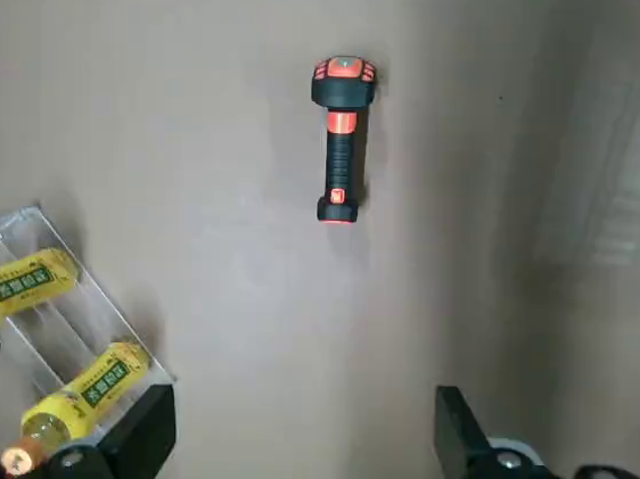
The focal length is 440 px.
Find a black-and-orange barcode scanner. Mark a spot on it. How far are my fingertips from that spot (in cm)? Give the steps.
Where the fingertips would meet: at (307, 391), depth ≈ 15.6 cm
Black-and-orange barcode scanner: at (343, 82), depth ≈ 46.0 cm
Forward = object depth - fingertip depth = 46.0 - 15.6 = 30.4 cm
Right of the fingertips ≈ 2.1 cm
Down from the fingertips ≈ -22.4 cm
Straight-line distance = sqrt(forward^2 + right^2 + down^2) = sqrt(30.4^2 + 2.1^2 + (-22.4)^2) = 37.8 cm
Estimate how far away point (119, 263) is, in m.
0.598
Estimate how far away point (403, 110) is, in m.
0.542
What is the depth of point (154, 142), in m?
0.563
